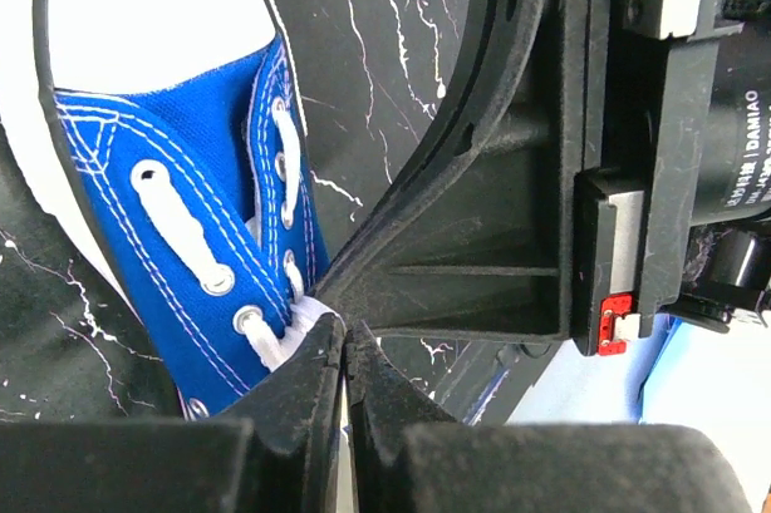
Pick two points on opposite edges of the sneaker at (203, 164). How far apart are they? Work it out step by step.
Real span ≈ 7.9 cm
Endpoints: (36, 198), (303, 145)
Apparent span = sqrt((303 - 36)^2 + (198 - 145)^2) = 272 px
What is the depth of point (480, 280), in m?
0.166
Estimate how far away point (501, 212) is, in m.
0.154
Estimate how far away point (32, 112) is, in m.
0.134
